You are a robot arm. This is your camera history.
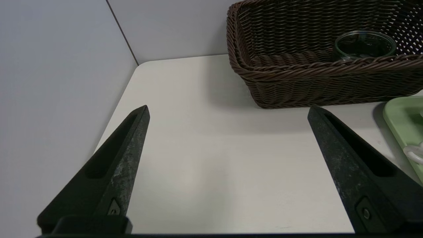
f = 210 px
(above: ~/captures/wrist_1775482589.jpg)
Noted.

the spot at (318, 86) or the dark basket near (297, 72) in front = The dark basket near (297, 72).
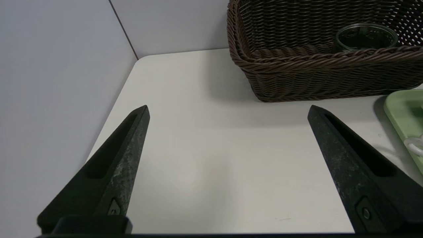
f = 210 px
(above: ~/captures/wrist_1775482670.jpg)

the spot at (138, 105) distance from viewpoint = 0.380 metres.
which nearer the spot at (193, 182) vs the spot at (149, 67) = The spot at (193, 182).
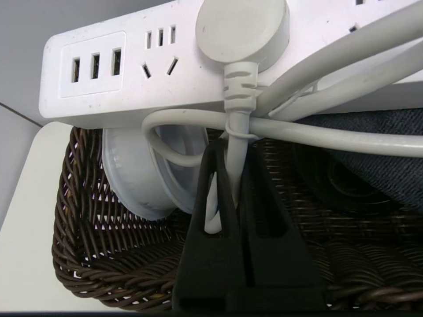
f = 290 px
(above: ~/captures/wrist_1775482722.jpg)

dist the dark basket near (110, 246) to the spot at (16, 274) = 0.208 metres.
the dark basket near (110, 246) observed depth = 0.199 metres.
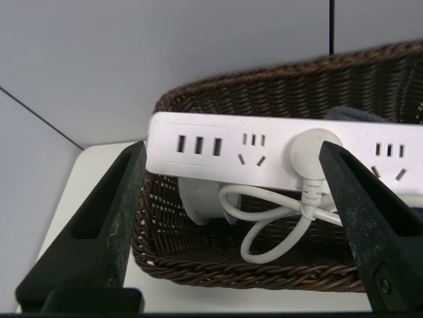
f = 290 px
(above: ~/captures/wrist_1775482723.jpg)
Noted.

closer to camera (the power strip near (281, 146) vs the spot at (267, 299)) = The power strip near (281, 146).
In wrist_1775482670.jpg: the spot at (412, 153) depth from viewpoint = 0.237 metres.
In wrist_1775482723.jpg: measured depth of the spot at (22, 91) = 0.367 metres.
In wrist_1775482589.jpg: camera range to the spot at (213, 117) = 0.344 metres.
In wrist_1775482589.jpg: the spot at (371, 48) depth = 0.330 metres.
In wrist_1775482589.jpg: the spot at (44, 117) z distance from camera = 0.263 metres.
